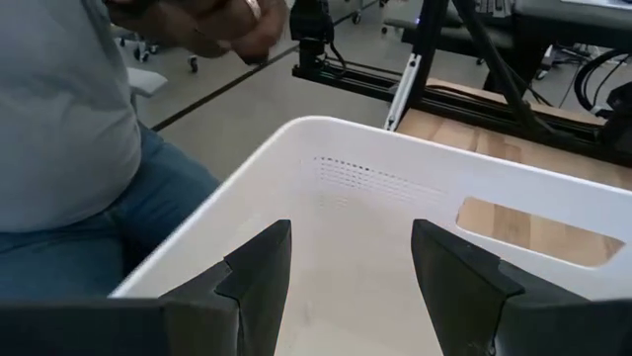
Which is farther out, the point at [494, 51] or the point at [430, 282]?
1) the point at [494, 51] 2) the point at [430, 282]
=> 1
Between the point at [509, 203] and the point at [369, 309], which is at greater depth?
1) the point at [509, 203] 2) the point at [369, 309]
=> 2
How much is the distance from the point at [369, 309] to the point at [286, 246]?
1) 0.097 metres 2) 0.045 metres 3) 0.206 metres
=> 3
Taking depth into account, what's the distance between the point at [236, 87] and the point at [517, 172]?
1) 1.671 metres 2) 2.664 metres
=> 2
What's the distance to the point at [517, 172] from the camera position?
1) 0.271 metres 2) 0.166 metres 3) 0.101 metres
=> 2
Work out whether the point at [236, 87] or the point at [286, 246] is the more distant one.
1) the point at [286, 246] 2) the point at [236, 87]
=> 2
